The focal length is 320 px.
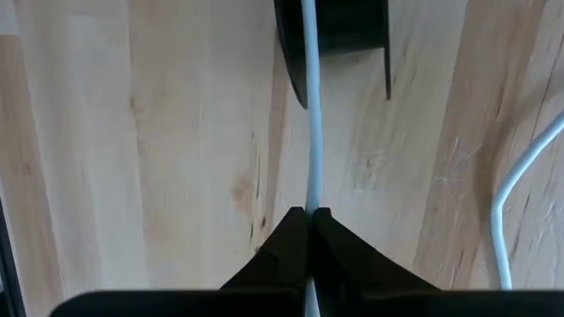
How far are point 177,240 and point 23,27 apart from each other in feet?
0.566

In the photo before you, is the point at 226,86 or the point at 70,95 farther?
the point at 70,95

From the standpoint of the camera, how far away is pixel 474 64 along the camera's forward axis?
14.7 cm

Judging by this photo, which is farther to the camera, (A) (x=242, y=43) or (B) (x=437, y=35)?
(A) (x=242, y=43)

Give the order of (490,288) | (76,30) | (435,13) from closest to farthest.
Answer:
(435,13)
(490,288)
(76,30)

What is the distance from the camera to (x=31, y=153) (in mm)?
234

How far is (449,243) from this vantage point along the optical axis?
0.170 metres

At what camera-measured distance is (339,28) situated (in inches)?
4.75

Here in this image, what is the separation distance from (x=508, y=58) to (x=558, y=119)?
3.4cm

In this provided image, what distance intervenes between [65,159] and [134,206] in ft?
0.204

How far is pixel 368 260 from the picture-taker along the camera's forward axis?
0.068 metres

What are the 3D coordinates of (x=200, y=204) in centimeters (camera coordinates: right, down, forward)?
(-5.2, 3.0, 20.6)

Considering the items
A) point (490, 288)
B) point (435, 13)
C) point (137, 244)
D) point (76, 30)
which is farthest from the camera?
point (137, 244)

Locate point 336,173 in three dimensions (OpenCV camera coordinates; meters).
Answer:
(0.030, 0.009, 0.177)

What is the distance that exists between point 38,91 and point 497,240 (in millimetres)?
295

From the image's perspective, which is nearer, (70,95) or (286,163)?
(286,163)

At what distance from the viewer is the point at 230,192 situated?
0.648 ft

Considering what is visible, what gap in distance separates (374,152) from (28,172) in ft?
0.827

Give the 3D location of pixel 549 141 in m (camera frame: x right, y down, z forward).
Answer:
(0.119, -0.008, 0.143)

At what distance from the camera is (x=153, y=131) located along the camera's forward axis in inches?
7.91

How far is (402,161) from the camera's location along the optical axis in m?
0.167

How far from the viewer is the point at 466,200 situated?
163mm

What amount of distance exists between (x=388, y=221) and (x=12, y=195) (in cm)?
28.4
